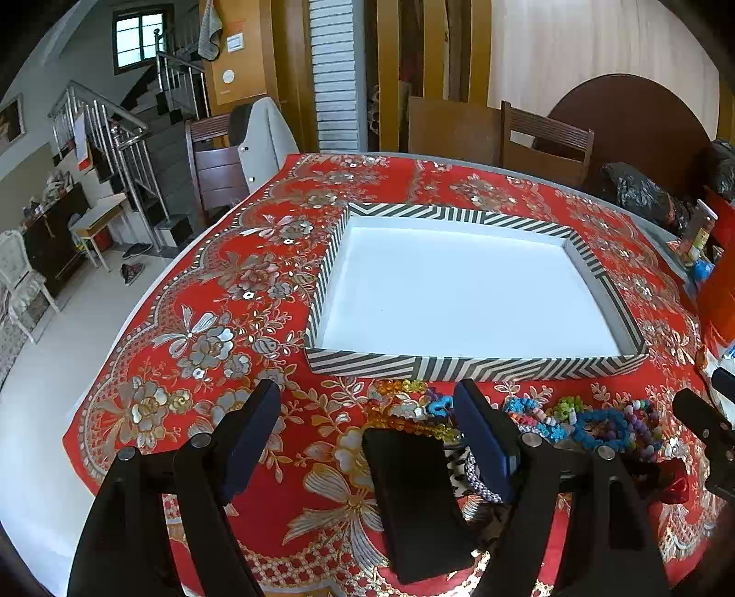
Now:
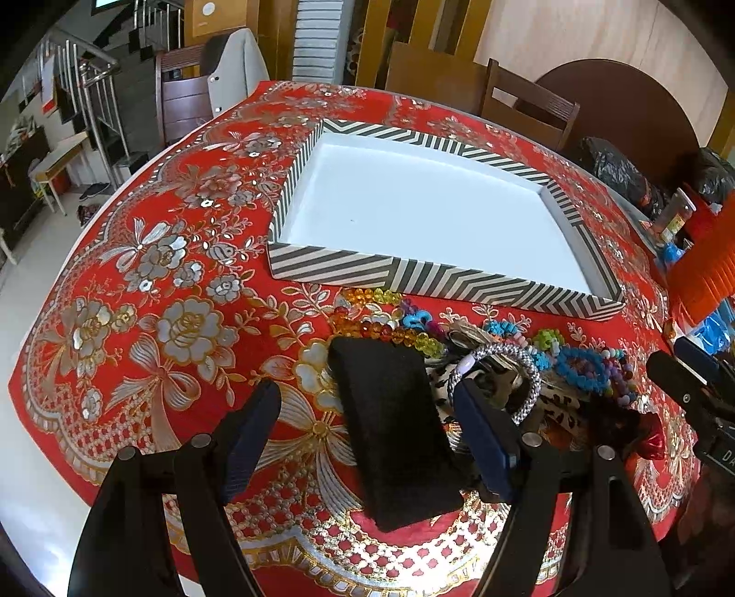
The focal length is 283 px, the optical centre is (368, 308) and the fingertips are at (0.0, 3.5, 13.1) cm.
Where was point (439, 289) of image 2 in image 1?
[461, 375]
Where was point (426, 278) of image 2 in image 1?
[447, 370]
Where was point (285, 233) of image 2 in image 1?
[321, 332]
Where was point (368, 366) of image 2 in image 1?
[392, 444]
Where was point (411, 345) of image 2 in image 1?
[431, 435]
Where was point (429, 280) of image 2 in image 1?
[451, 370]
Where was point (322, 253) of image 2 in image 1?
[354, 356]
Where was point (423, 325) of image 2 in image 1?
[446, 411]
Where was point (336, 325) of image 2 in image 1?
[368, 415]
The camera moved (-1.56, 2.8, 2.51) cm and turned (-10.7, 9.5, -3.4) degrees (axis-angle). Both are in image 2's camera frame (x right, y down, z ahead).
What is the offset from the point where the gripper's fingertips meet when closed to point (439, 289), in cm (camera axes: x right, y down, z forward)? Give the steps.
Match in image 1: (461, 375)
Lens distortion: too large to triangulate
Depth by eye: about 19.0 cm
Right of the camera = (x - centre x) * depth / focal length = (439 - 368) * 19.0 / 283 = 4.8 cm
Down from the camera = (y - centre y) * depth / focal length = (289 - 308) * 19.0 / 283 = -1.3 cm
From the fingertips = (right, down, depth) - fingertips = (4.8, -1.3, 19.0) - (0.0, 3.5, 13.1) = (4.8, -4.8, 5.9) cm
Between the fingers? no
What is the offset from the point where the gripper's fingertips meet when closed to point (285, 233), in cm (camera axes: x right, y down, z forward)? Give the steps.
Match in image 1: (321, 332)
Lens distortion: too large to triangulate
Depth by eye: about 19.9 cm
Right of the camera: about -6.2 cm
Down from the camera: about -5.6 cm
From the fingertips = (right, down, depth) - fingertips = (-6.2, -5.6, 19.9) - (0.0, 3.5, 13.1) = (-6.2, -9.1, 6.8) cm
Between the fingers? no
